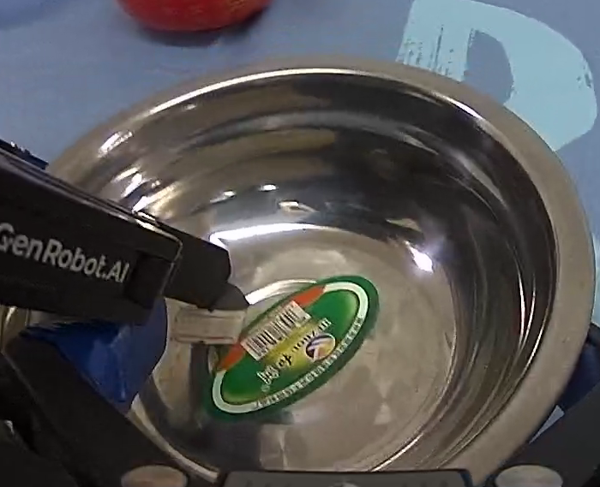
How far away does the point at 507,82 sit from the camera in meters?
0.272

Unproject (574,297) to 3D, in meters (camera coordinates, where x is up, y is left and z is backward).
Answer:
(-0.011, -0.049, -0.109)

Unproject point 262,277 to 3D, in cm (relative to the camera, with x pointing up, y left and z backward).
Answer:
(-1.0, 1.0, -17.7)

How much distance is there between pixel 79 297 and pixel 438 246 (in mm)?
95

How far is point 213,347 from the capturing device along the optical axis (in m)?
0.165

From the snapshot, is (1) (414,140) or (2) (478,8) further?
(2) (478,8)

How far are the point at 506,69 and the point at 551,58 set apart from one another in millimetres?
27

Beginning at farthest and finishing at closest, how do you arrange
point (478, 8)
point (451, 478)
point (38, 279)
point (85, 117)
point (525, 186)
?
point (478, 8) → point (85, 117) → point (525, 186) → point (38, 279) → point (451, 478)

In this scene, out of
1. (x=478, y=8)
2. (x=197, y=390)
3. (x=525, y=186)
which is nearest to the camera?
(x=525, y=186)

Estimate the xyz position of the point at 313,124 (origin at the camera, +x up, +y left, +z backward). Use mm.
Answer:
(32, -4, -171)

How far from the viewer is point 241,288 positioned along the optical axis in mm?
176

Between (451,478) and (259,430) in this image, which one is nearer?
(451,478)

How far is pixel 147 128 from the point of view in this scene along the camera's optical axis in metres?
0.171

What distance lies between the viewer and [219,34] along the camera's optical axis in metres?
0.310

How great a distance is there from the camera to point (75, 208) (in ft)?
0.300

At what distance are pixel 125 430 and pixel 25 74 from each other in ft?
0.928

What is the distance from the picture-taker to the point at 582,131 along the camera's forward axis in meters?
0.249

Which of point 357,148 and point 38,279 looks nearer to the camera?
point 38,279

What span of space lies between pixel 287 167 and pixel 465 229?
5.3 cm

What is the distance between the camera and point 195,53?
301mm

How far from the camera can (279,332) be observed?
0.545 feet

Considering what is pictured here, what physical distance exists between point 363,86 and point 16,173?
0.105 meters

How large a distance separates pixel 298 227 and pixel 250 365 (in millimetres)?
43
